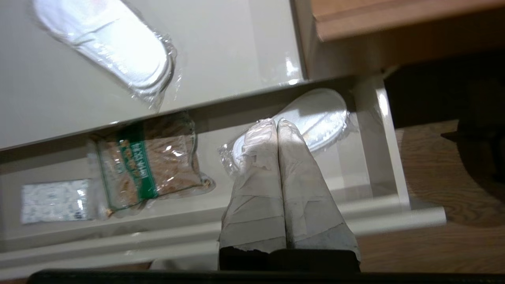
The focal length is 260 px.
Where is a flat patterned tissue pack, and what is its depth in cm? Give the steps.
Pixel: (55, 200)
Opposite edges: (53, 181), (56, 221)
Apparent span = √((56 − 53)² + (221 − 181)²) = 40 px
True span ≈ 10.0 cm
Distance = focal length × true span / apparent span = 260 × 10.0 / 40 = 65.0 cm
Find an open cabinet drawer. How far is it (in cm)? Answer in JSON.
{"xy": [378, 118], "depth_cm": 44.4}
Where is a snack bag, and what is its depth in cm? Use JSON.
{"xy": [148, 157], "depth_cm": 58.9}
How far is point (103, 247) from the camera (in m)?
0.47
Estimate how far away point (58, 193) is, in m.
0.64
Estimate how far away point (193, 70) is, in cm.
41.4
